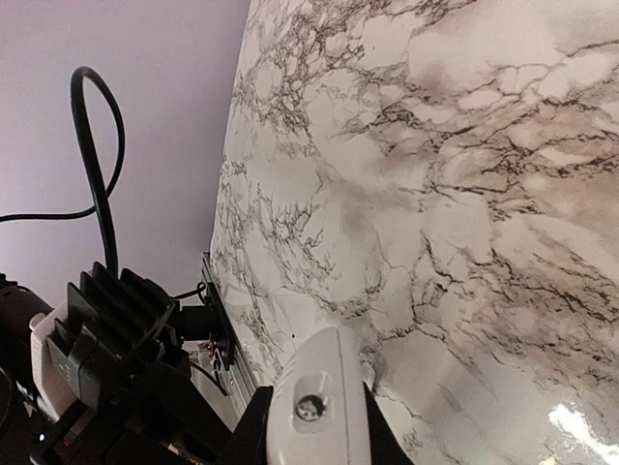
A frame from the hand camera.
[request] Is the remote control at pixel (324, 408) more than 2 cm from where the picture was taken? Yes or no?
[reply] yes
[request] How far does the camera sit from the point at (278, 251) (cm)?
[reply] 33.3 cm
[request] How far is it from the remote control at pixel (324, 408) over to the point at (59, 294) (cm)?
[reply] 79.9 cm
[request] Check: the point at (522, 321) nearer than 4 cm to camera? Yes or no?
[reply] no
